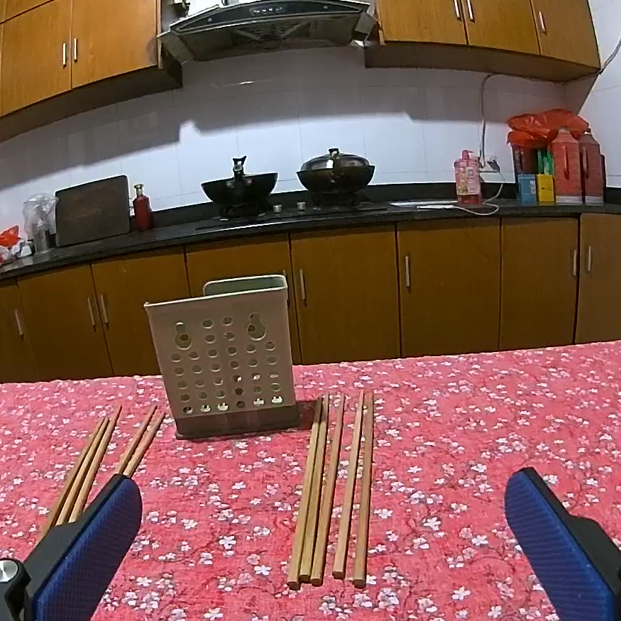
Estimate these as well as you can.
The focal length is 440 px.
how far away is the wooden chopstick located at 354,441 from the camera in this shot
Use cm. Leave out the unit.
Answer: 39.4
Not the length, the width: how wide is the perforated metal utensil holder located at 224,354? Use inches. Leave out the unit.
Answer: 5.0
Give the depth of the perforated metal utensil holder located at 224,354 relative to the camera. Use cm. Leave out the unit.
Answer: 40.3
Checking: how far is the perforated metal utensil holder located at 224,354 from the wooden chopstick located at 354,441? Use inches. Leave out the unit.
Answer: 5.7
